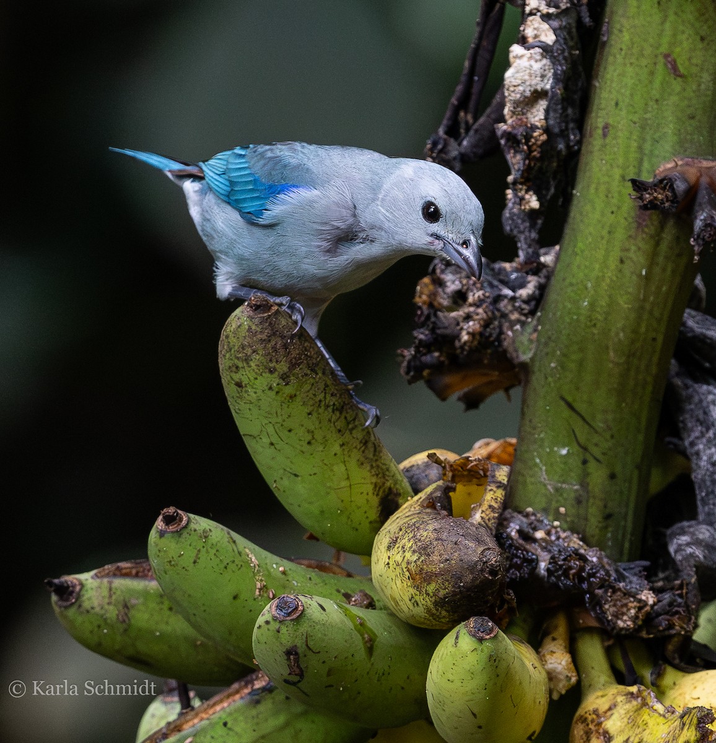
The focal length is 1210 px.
Q: I'm curious how wide the green banana at (305, 430) is. No need to be exact.
A: About 4 cm, judging by the image.
Q: Does the green banana at (305, 430) or the blue-gray tanager at (319, 222) sit farther from the camera?
A: The blue-gray tanager.
